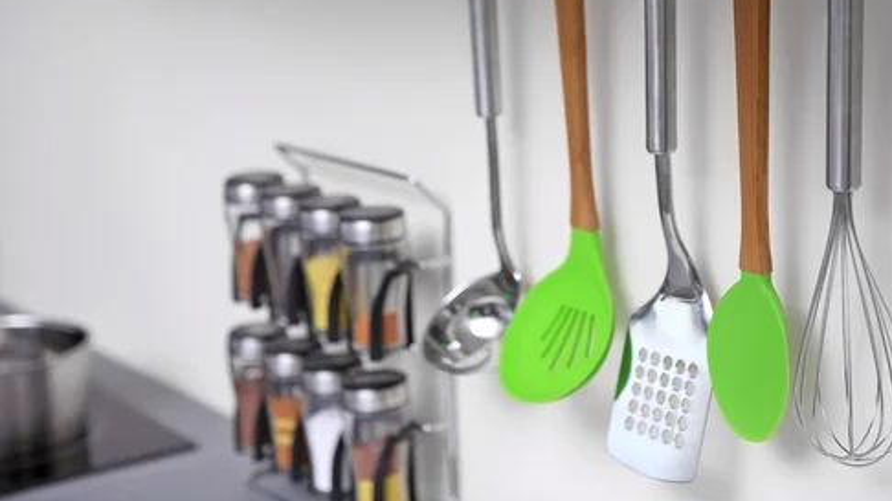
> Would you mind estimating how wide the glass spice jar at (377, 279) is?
Approximately 0.05 m
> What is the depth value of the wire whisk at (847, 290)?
Approximately 1.32 m
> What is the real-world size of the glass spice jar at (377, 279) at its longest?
Approximately 0.11 m
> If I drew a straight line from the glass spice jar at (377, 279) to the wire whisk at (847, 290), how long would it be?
Approximately 0.42 m
